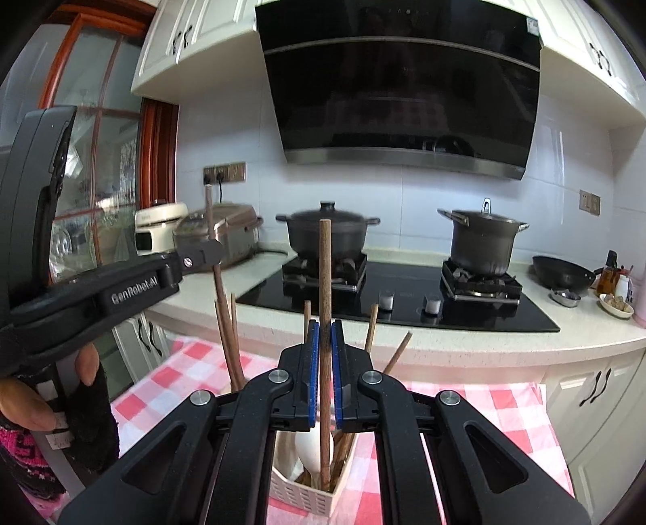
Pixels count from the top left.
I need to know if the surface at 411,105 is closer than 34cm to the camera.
No.
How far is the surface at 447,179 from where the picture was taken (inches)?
32.7
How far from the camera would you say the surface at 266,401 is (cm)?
6.5
